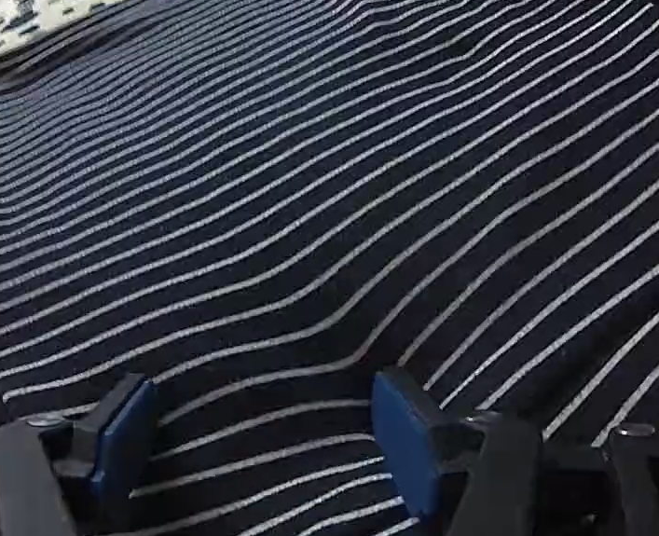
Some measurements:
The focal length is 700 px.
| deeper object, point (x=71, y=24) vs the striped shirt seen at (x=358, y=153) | Point (x=71, y=24). |
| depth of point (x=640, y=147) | 17 cm. |
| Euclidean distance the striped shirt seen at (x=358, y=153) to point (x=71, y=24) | 24 cm. |
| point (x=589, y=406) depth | 12 cm. |
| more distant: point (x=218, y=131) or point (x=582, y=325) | Point (x=218, y=131). |
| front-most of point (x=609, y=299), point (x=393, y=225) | Point (x=609, y=299). |
